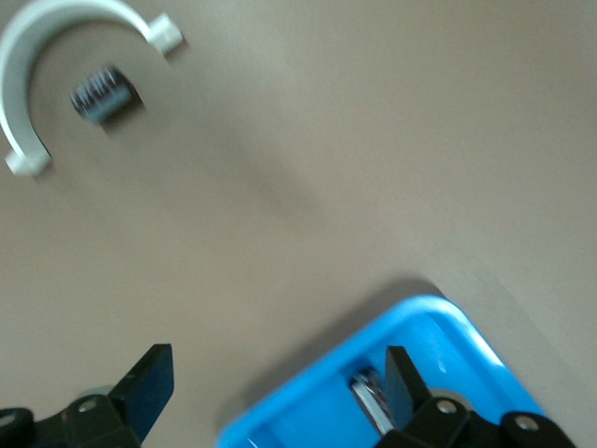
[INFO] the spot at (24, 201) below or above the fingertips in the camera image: above
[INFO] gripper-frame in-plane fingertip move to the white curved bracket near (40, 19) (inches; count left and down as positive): (8.6, -9.1)
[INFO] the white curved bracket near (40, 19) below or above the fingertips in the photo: above
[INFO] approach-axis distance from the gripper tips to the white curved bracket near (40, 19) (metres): 0.172
